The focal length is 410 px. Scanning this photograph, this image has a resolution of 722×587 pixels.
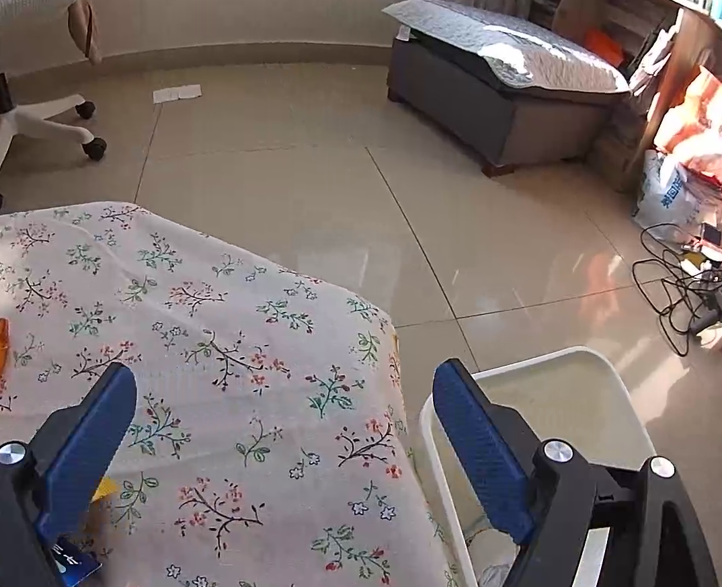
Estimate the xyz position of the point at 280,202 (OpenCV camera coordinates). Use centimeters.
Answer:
(-17.1, -19.7, 86.6)

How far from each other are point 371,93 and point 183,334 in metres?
1.30

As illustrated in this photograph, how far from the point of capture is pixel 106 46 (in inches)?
47.62

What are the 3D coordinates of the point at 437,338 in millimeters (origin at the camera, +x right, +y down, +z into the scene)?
(131, 76, 690)

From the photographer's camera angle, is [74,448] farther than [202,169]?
No

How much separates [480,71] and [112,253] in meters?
0.97

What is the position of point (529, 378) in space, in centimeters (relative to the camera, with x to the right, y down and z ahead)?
(15.5, 7.8, 35.1)

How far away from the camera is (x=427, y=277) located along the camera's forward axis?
781 millimetres

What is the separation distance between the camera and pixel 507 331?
72.0cm

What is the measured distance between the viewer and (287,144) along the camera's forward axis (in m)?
1.03

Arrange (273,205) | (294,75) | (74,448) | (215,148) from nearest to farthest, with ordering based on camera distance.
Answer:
(74,448) < (273,205) < (215,148) < (294,75)

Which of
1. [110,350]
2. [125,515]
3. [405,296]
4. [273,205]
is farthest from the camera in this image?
[273,205]

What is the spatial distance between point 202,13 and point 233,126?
0.68 m

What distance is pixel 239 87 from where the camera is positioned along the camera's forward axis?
1276mm

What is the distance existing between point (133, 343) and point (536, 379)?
0.35m

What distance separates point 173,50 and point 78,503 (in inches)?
68.28

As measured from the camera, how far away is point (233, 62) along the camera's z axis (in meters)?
1.43

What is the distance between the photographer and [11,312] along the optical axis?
28.0cm

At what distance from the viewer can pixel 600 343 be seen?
28.85 inches

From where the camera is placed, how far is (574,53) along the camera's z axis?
36.04 inches

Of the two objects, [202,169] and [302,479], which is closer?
[302,479]

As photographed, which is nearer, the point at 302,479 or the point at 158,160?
the point at 302,479

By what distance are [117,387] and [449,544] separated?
24.1cm
